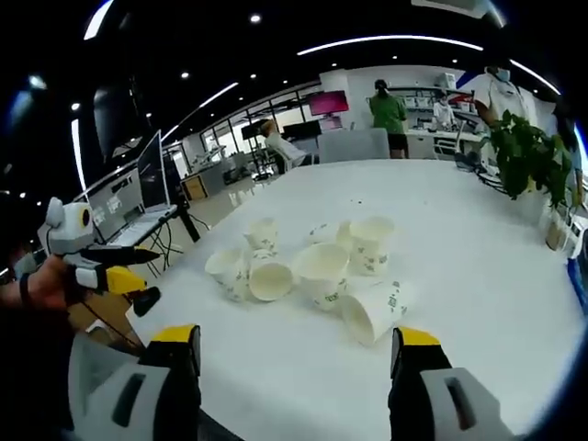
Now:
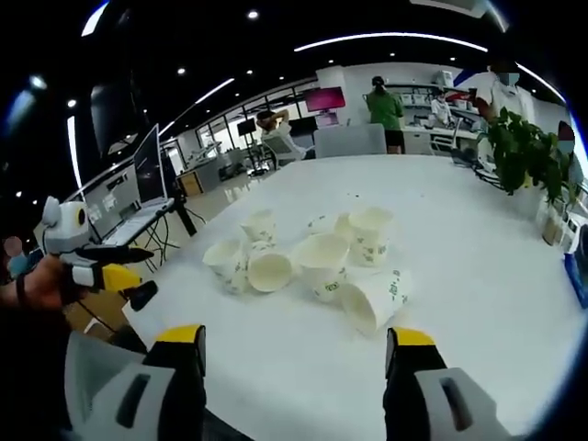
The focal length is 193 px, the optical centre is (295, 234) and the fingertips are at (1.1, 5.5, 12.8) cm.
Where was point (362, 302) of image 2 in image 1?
[361, 314]
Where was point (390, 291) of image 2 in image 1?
[389, 303]
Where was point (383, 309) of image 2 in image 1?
[382, 320]
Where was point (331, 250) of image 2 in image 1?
[332, 261]
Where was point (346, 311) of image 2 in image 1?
[346, 321]
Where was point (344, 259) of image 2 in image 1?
[344, 270]
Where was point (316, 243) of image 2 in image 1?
[317, 252]
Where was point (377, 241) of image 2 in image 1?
[377, 251]
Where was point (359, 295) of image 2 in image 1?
[358, 307]
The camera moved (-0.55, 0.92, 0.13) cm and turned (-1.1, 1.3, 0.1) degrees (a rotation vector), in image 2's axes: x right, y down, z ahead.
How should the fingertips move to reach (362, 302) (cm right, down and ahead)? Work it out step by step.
In image 1: (361, 314)
Lens distortion: small
With the camera's turn undone = (361, 314) rotated by (1.1, -1.3, -0.1) degrees = (356, 309)
Disparity in y = 309 - 302 = 7 px, too small to triangulate
Depth ≈ 19.8 cm
Right of the camera ≈ 7.5 cm
Down from the camera ≈ 7.6 cm
Offset = (right, down, depth) - fingertips = (7.5, 7.6, 19.8) - (1.1, 5.5, 12.8) = (6.4, 2.1, 7.0) cm
Would the fingertips close on that exact spot? no
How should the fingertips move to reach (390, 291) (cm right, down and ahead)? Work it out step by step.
In image 1: (389, 303)
Lens distortion: too large to triangulate
Depth ≈ 19.6 cm
Right of the camera ≈ 11.0 cm
Down from the camera ≈ 6.6 cm
Offset = (right, down, depth) - fingertips = (11.0, 6.6, 19.6) - (1.1, 5.5, 12.8) = (9.9, 1.1, 6.8) cm
Would the fingertips close on that exact spot? no
